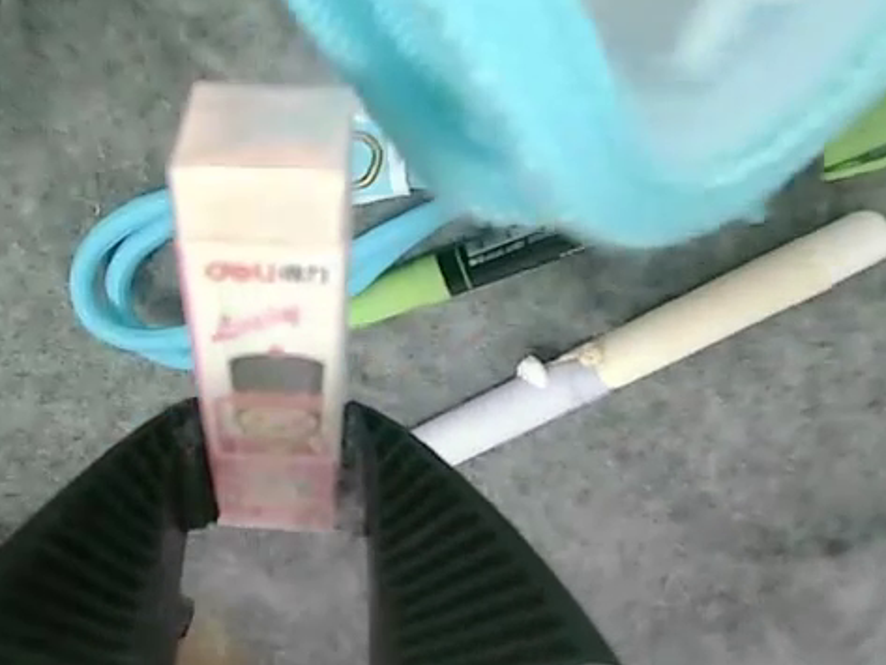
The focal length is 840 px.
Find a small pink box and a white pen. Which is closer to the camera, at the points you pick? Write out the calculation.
Small pink box: at (263, 295), depth ≈ 10.1 cm
White pen: at (690, 321), depth ≈ 18.4 cm
Compare the depths: 10.1 < 18.4
Closer: small pink box
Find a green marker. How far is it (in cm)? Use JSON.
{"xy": [437, 280], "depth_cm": 18.2}
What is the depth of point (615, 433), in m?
0.209
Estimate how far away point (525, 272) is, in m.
0.188
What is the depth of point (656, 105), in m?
0.167
